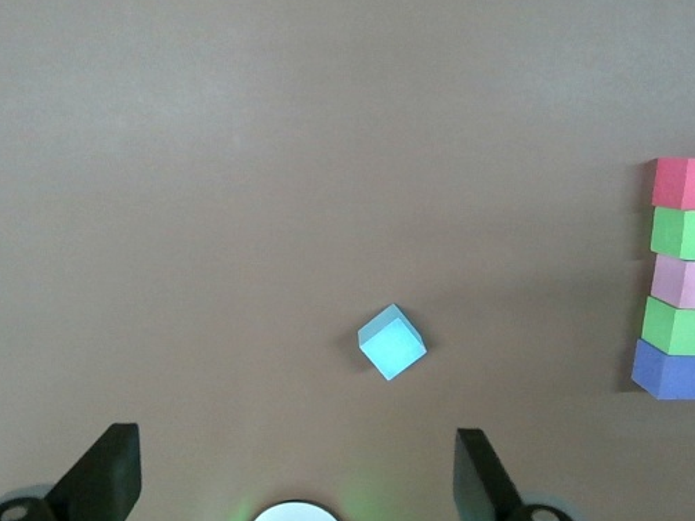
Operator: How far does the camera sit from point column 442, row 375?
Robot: Point column 442, row 375 sits about 28.9 inches away.
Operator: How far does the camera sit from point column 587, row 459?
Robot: Point column 587, row 459 sits about 30.1 inches away.
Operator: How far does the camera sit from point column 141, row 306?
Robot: Point column 141, row 306 sits about 27.7 inches away.
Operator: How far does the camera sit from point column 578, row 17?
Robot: Point column 578, row 17 sits about 25.3 inches away.
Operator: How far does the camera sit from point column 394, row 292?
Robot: Point column 394, row 292 sits about 27.9 inches away.
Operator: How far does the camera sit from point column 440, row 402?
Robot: Point column 440, row 402 sits about 29.2 inches away.
